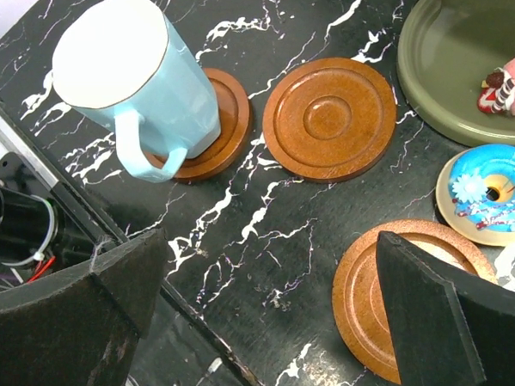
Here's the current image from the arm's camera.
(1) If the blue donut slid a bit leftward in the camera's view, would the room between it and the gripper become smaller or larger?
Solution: smaller
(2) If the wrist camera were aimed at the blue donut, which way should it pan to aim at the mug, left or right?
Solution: left
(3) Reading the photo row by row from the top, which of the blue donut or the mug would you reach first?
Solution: the mug
